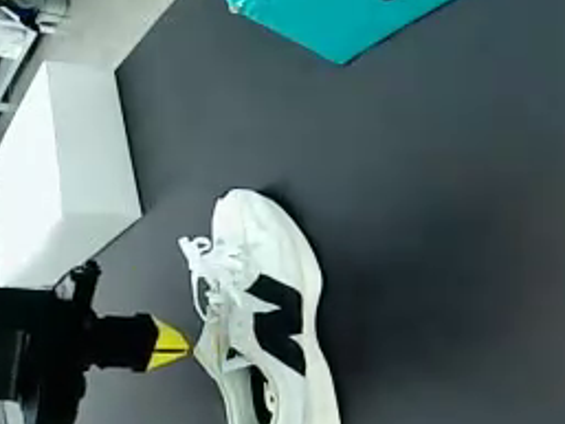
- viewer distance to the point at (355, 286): 45.6 centimeters
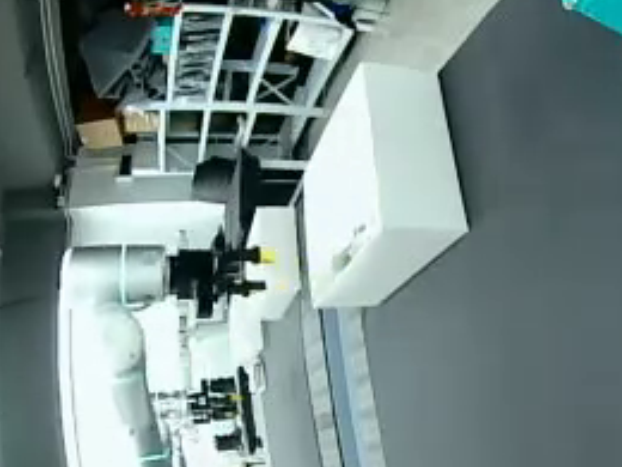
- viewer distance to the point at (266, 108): 445.2 centimeters
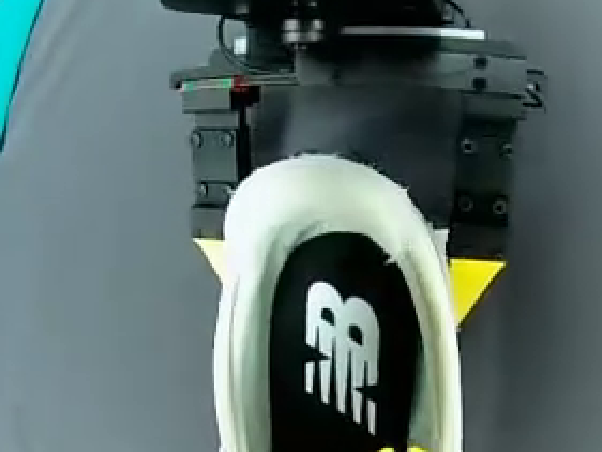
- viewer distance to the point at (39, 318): 25.1 centimeters
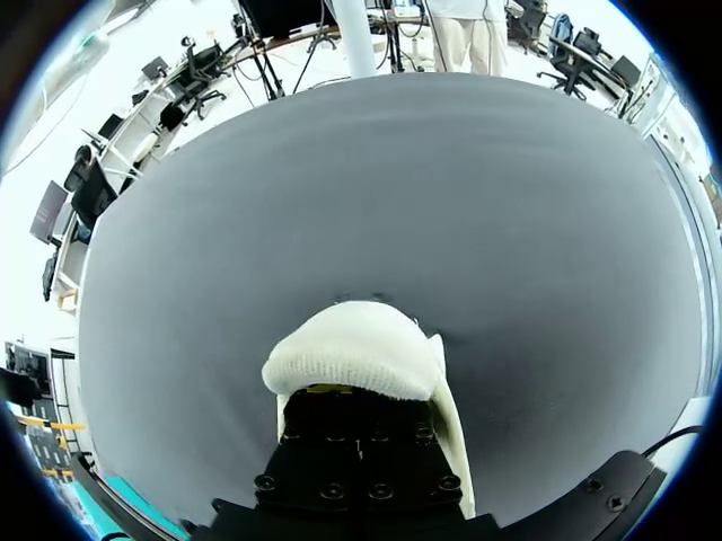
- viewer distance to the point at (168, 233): 24.3 centimeters
